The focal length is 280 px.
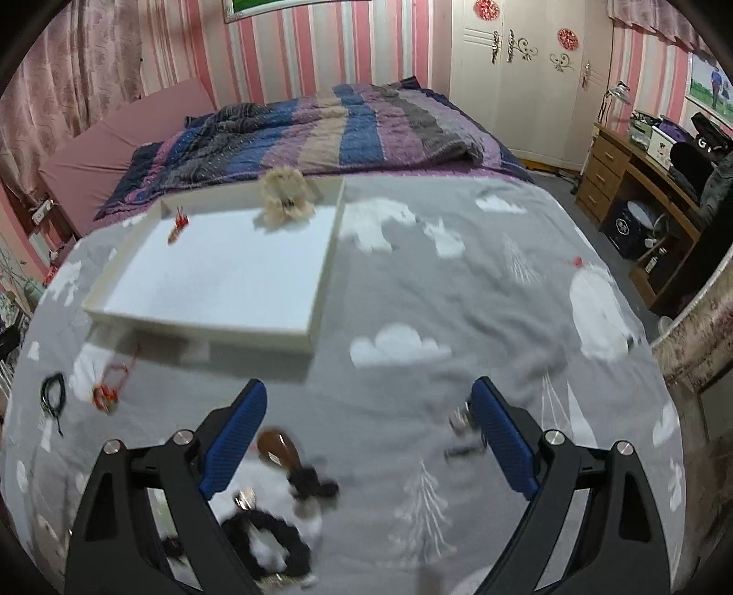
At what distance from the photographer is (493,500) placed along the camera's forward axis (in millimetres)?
150

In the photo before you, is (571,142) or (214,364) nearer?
(214,364)

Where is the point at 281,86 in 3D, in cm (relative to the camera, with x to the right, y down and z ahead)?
(-82.6, -207.8, 205.4)

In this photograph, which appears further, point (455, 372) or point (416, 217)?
point (416, 217)

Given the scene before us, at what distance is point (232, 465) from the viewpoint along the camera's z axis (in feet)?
0.24

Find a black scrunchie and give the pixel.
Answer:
(270, 540)

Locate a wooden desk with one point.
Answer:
(642, 183)

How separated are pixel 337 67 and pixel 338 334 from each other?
280.1 cm

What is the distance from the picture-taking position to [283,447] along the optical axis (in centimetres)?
17.6

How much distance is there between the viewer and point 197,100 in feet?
5.93

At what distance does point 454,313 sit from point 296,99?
101.01 inches

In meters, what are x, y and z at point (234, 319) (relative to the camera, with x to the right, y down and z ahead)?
(-0.129, 0.018, 0.254)

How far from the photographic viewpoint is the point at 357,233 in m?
0.32

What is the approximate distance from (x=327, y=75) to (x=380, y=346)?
9.268 feet

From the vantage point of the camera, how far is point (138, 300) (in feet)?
0.89

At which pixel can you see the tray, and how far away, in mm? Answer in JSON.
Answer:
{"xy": [206, 330], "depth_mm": 215}

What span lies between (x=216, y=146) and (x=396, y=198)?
4.595 ft

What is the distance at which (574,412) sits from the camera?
0.600 feet

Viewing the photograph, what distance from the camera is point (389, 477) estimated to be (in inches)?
6.65

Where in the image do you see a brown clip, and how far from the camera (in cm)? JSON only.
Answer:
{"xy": [277, 449], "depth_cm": 17.5}

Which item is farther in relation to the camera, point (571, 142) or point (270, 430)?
point (571, 142)
